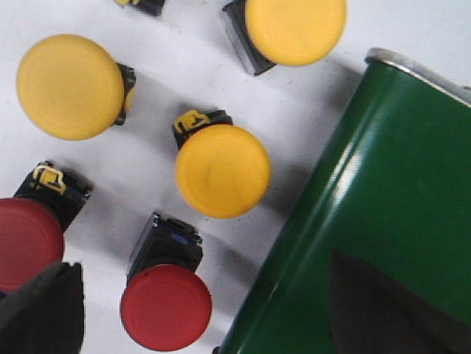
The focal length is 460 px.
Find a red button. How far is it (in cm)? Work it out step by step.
Location: (166, 301)
Edges: (120, 307), (211, 307)
Apparent span = 211 - 120 = 91 px
Real span: about 3.7 cm
Distance from the camera = focal length * real span / apparent span = 460 * 3.7 / 91 = 18.7 cm
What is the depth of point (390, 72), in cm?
18.5
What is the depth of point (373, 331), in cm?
9.7
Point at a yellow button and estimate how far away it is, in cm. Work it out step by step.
Location: (69, 79)
Edges: (35, 123), (105, 52)
Apparent span = sqrt((105 - 35)^2 + (123 - 52)^2) = 100 px
Real span: about 3.7 cm
Distance from the camera = focal length * real span / apparent span = 460 * 3.7 / 100 = 17.0 cm
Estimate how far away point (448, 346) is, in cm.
7.4
